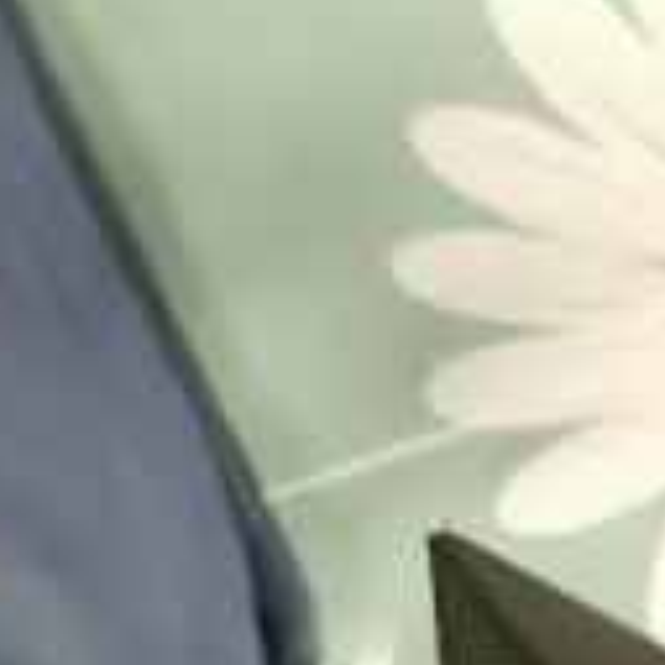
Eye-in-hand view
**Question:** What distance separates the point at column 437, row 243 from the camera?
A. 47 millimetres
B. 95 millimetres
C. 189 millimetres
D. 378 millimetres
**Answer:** C. 189 millimetres

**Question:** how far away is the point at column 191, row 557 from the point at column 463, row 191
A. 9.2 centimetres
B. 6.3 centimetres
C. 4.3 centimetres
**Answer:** A. 9.2 centimetres

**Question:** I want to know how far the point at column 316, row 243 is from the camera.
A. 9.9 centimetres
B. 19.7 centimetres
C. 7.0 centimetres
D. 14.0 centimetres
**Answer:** B. 19.7 centimetres

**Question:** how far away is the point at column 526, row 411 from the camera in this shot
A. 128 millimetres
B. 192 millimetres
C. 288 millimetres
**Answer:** B. 192 millimetres

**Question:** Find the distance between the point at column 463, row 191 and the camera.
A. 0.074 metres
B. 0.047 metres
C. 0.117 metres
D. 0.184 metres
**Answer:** D. 0.184 metres

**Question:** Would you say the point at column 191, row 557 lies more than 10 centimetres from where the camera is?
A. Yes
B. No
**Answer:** A. Yes

